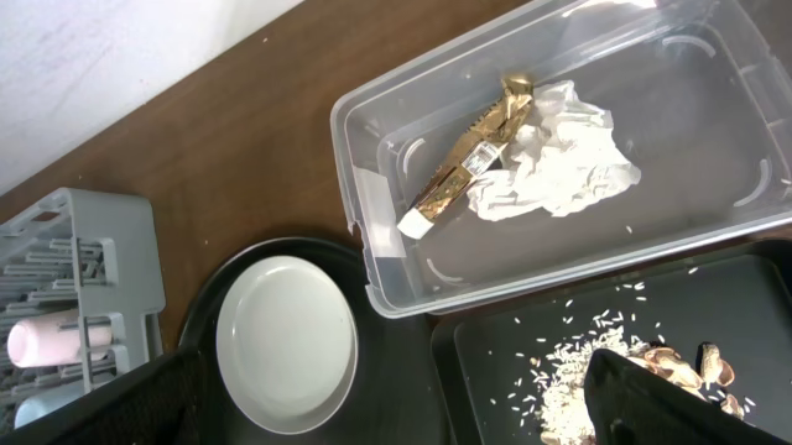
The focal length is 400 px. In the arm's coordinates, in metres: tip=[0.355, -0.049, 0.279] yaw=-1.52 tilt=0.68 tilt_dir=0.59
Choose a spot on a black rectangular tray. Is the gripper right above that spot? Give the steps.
Black rectangular tray: pixel (715, 292)
Where the gripper would land: (520, 304)
Offset right in the image ≈ 0.143 m
Offset up in the image ≈ 0.013 m
Image right, in the arm's axes = (cos(yaw), sin(yaw)) = (cos(-1.52), sin(-1.52)) = (0.051, -0.999)
Image up, in the arm's axes = (-sin(yaw), cos(yaw)) = (0.999, 0.051)
Move = offset right × image right + offset up × image up = 0.143 × (0.051, -0.999) + 0.013 × (0.999, 0.051) = (0.020, -0.142) m
Goal = tip + move = (0.355, -0.049) + (0.020, -0.142) = (0.375, -0.191) m
Length of the move = √(0.020² + (-0.142)²) = 0.143 m
Lined up (within 0.02 m)? 0.143 ≥ 0.02, so no
